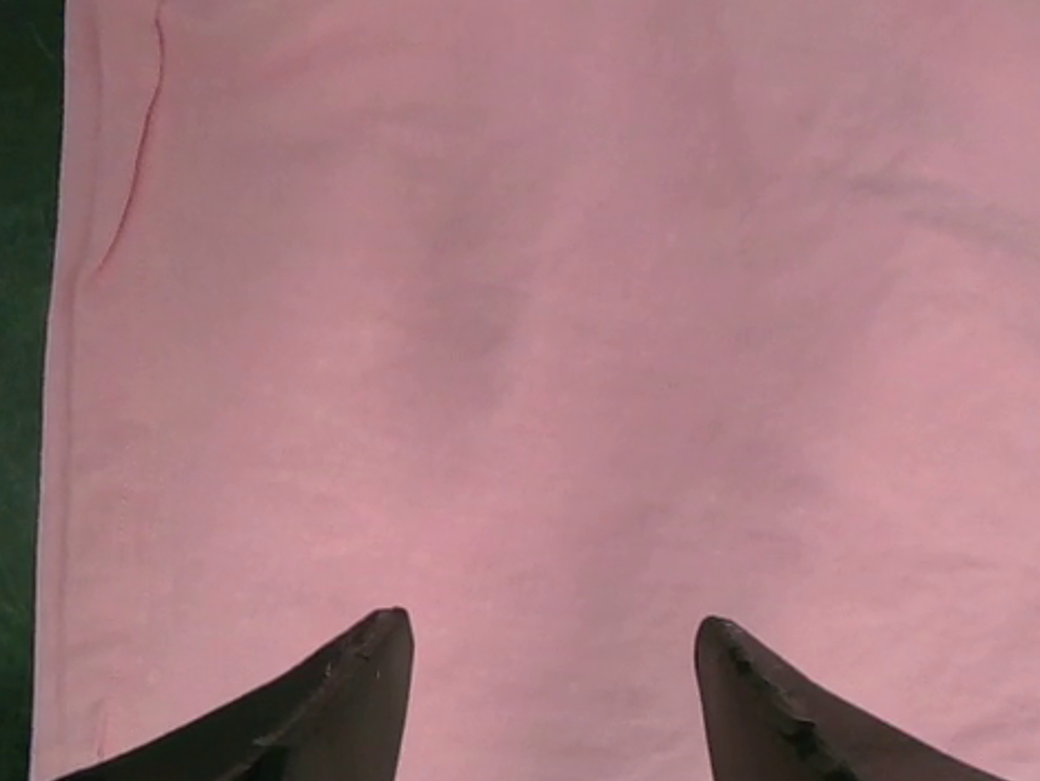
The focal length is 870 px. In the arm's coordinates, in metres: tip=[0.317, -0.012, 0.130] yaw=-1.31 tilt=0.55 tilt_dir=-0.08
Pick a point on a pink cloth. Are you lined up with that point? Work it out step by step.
Pink cloth: pixel (573, 320)
Going straight down, the gripper lands at: (478, 452)
Error right in the picture ≈ 0.028 m
Error up in the picture ≈ 0.038 m
Picture right, in the arm's axes = (cos(yaw), sin(yaw)) = (cos(-1.31), sin(-1.31)) = (0.258, -0.966)
Picture up, in the arm's axes = (-sin(yaw), cos(yaw)) = (0.966, 0.258)
Move = error right · picture right + error up · picture up = 0.028 · (0.258, -0.966) + 0.038 · (0.966, 0.258) = (0.044, -0.017) m
New position = tip + move = (0.317, -0.012) + (0.044, -0.017) = (0.361, -0.029) m
Distance to move = √(0.044² + (-0.017)²) = 0.047 m
Lined up (within 0.02 m)? 0.047 ≥ 0.02, so no
